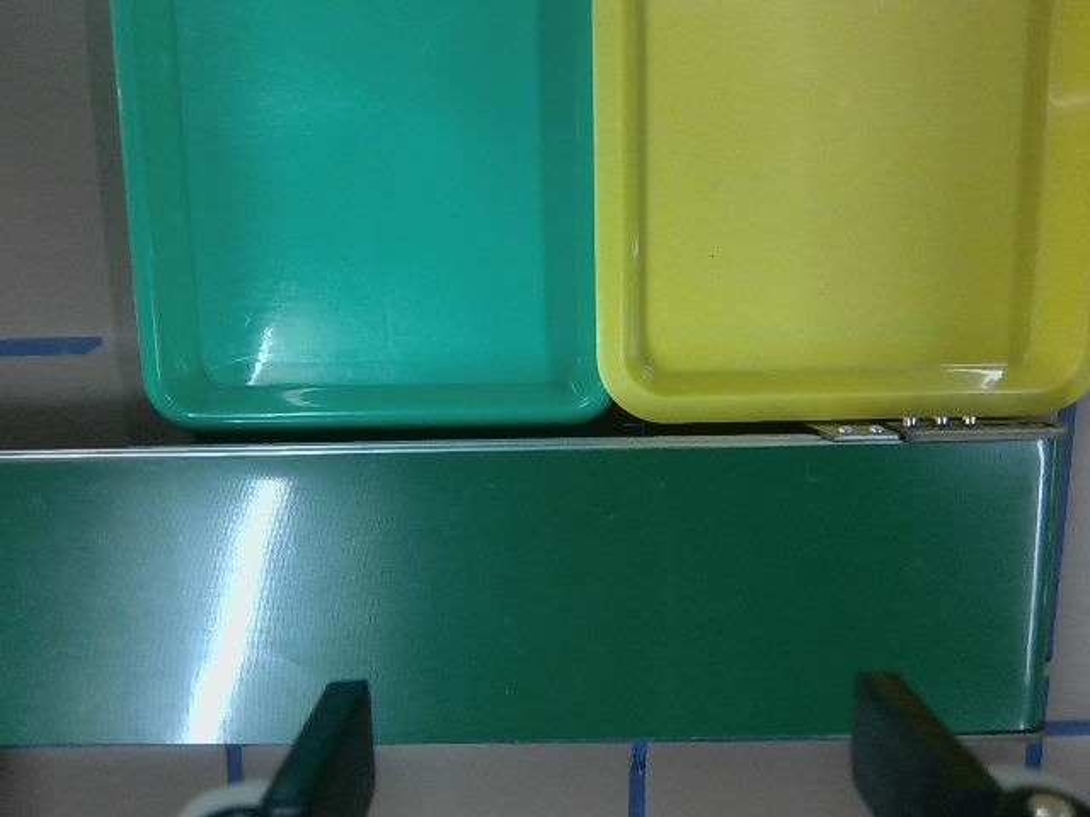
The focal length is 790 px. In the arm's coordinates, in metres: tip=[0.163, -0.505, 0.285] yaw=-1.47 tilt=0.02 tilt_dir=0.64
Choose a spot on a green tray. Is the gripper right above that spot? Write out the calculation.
Green tray: pixel (361, 177)
Going straight down, the gripper lands at: (580, 488)
Gap right in the picture ≈ -0.111 m
Gap up in the picture ≈ 0.160 m
Picture right, in the arm's axes = (cos(yaw), sin(yaw)) = (cos(-1.47), sin(-1.47)) = (0.101, -0.995)
Picture up, in the arm's axes = (-sin(yaw), cos(yaw)) = (0.995, 0.101)
Move = gap right × picture right + gap up × picture up = -0.111 × (0.101, -0.995) + 0.160 × (0.995, 0.101) = (0.148, 0.127) m
Target = tip + move = (0.163, -0.505) + (0.148, 0.127) = (0.311, -0.378) m
Distance to move = √(0.148² + 0.127²) = 0.195 m
Lined up (within 0.02 m)? 0.195 ≥ 0.02, so no
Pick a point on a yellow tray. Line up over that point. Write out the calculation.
Yellow tray: pixel (845, 182)
Going straight down, the gripper lands at: (580, 488)
Gap right in the picture ≈ 0.146 m
Gap up in the picture ≈ 0.150 m
Picture right, in the arm's axes = (cos(yaw), sin(yaw)) = (cos(-1.47), sin(-1.47)) = (0.101, -0.995)
Picture up, in the arm's axes = (-sin(yaw), cos(yaw)) = (0.995, 0.101)
Move = gap right × picture right + gap up × picture up = 0.146 × (0.101, -0.995) + 0.150 × (0.995, 0.101) = (0.164, -0.130) m
Target = tip + move = (0.163, -0.505) + (0.164, -0.130) = (0.327, -0.635) m
Distance to move = √(0.164² + (-0.130)²) = 0.209 m
Lined up before moving (within 0.02 m)? 0.209 ≥ 0.02, so no
